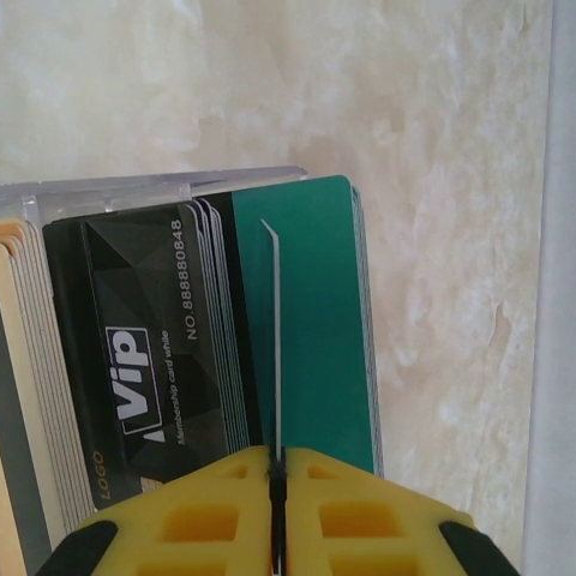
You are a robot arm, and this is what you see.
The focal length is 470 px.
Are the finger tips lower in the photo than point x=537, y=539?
No.
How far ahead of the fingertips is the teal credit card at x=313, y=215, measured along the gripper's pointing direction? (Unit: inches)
The teal credit card at x=313, y=215: 2 in.
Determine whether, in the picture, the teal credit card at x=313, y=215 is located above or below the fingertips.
In the picture, the teal credit card at x=313, y=215 is above the fingertips.
